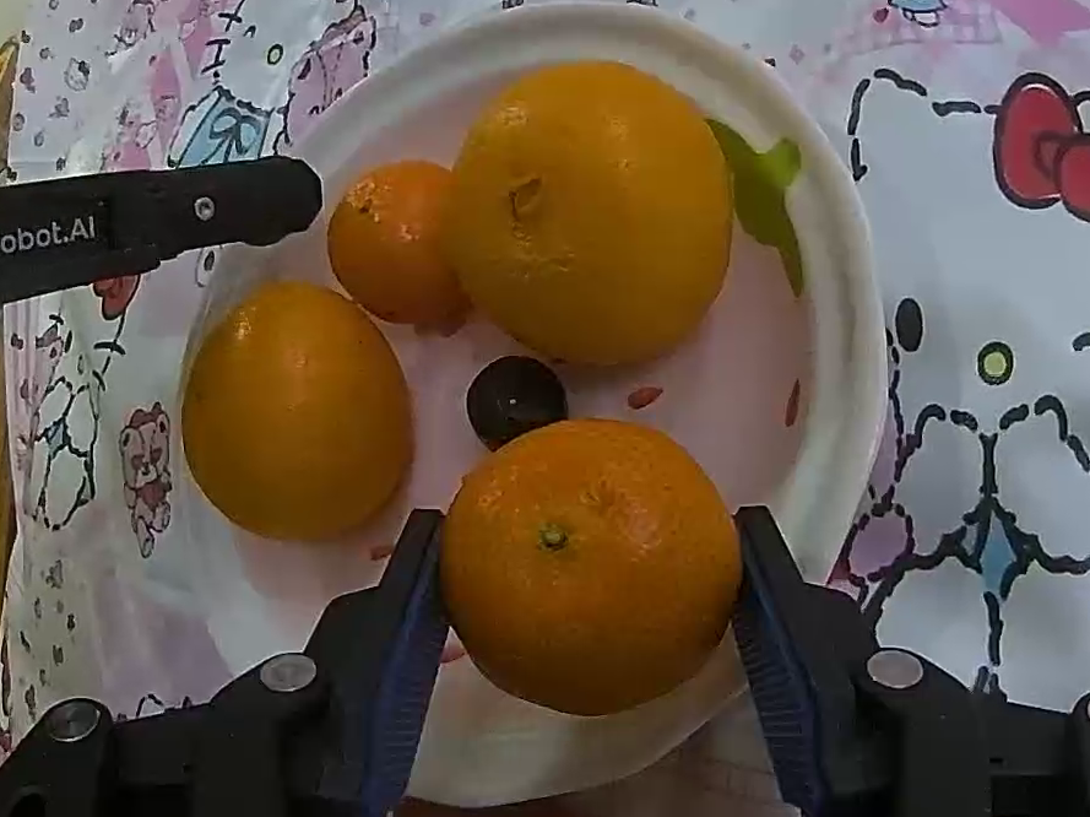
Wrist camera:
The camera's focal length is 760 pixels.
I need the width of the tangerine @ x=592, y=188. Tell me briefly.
The tangerine @ x=592, y=188: about 5.7 centimeters.
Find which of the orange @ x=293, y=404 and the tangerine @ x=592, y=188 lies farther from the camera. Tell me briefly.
Farther: the orange
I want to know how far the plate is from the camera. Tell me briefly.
It's about 14.9 centimeters away.
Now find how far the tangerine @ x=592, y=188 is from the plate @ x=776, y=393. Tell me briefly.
Roughly 5.5 centimeters in a straight line.
